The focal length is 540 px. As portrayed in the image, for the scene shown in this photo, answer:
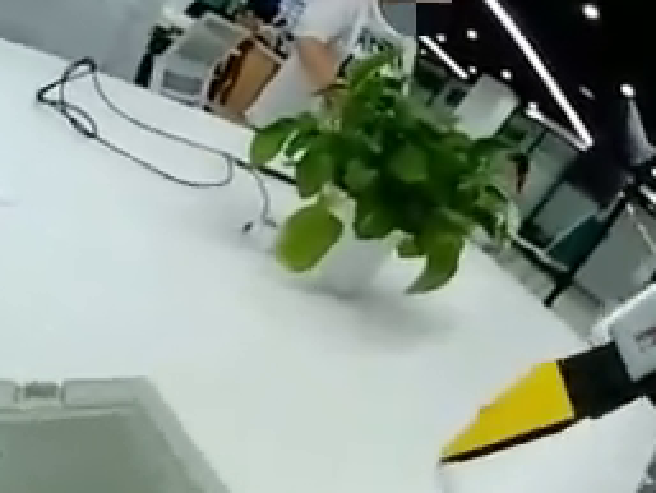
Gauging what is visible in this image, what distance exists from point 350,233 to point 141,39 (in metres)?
0.81

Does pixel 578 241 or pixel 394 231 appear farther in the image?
pixel 578 241

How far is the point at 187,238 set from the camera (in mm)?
628

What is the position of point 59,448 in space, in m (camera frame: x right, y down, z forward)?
(-0.154, 0.102, 0.257)

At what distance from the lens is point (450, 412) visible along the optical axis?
0.62m

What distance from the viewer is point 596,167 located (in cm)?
202.2

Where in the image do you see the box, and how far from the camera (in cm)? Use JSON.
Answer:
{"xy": [54, 473], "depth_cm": 23.9}

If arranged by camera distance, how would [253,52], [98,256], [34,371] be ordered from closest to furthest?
[34,371] < [98,256] < [253,52]

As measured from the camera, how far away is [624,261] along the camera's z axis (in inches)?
188.41

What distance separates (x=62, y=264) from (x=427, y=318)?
2.034 feet

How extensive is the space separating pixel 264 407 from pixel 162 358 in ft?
0.31

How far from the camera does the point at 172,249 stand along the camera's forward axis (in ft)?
1.92

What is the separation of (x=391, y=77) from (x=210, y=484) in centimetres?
57.8

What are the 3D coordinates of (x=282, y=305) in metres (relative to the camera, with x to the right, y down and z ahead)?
(-0.054, 0.067, 0.626)

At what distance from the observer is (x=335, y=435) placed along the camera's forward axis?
1.495 feet

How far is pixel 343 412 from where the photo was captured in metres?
0.50

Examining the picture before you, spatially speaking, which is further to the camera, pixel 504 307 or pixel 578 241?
pixel 578 241

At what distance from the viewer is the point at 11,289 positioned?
37.0cm
